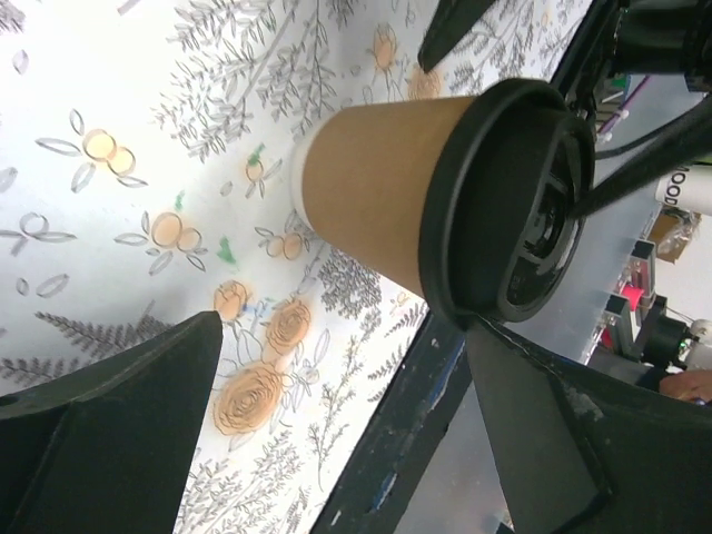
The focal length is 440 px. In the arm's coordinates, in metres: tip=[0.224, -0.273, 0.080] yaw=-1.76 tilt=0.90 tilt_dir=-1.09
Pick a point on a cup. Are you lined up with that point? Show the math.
Cup: pixel (448, 194)
Spot straight below the gripper: (242, 273)
Gap right in the picture ~ 0.016 m
Gap up in the picture ~ 0.046 m
Picture right, in the arm's axes = (cos(yaw), sin(yaw)) = (cos(-1.76), sin(-1.76)) = (-0.188, -0.982)
Picture up, in the arm's axes = (-sin(yaw), cos(yaw)) = (0.982, -0.188)
Move = gap right * picture right + gap up * picture up = 0.016 * (-0.188, -0.982) + 0.046 * (0.982, -0.188) = (0.042, -0.024) m
Target = tip + move = (0.224, -0.273) + (0.042, -0.024) = (0.266, -0.297) m
Distance to move = sqrt(0.042**2 + (-0.024)**2) = 0.048 m
Lined up (within 0.02 m)? 0.048 >= 0.02, so no
